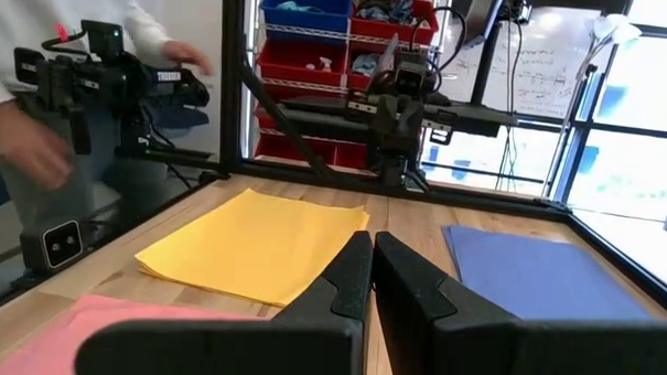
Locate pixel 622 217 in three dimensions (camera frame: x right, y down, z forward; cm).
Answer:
(268.9, 28.3, 323.6)

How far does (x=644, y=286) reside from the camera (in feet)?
1.62

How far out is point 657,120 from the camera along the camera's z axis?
2.96 metres

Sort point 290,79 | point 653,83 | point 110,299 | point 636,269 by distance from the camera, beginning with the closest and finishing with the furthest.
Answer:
point 110,299, point 636,269, point 290,79, point 653,83

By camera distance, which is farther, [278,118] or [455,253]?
[278,118]

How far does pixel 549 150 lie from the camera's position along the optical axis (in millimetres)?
3246

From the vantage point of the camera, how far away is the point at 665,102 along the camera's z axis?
2904mm

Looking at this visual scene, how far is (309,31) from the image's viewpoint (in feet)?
7.50

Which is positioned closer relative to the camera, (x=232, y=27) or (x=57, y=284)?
(x=57, y=284)

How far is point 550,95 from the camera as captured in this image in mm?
3061

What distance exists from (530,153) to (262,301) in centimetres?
350.2

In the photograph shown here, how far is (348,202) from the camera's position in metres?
0.69

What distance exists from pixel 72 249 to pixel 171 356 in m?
0.49

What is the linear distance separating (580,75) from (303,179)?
324.0 cm

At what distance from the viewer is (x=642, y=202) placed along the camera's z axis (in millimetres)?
3172

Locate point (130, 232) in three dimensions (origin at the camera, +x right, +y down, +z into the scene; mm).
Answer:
(-283, 62, 504)

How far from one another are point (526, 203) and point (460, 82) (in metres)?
1.99

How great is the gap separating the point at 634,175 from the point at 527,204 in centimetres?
332.0

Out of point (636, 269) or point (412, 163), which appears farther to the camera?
point (412, 163)

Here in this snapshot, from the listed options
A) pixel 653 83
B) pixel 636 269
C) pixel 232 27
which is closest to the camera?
pixel 636 269

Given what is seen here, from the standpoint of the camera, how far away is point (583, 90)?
9.944ft

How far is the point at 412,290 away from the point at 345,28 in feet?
8.04

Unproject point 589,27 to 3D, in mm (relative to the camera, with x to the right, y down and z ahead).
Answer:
(2109, -1322, 2867)
